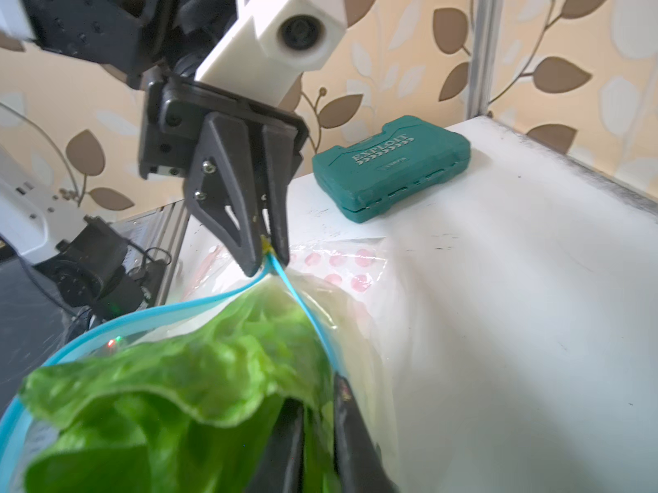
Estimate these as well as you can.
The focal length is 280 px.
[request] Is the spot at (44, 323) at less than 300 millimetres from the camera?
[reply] no
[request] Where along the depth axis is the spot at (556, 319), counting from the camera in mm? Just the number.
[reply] 300
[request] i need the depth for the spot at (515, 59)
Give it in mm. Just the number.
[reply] 561
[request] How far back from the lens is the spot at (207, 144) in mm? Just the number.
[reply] 157
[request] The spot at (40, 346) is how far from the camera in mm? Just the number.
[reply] 437
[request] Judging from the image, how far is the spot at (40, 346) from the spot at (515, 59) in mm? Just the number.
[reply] 994
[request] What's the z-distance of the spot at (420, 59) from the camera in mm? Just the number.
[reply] 617
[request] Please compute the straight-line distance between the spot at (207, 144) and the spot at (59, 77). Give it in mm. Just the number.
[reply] 610
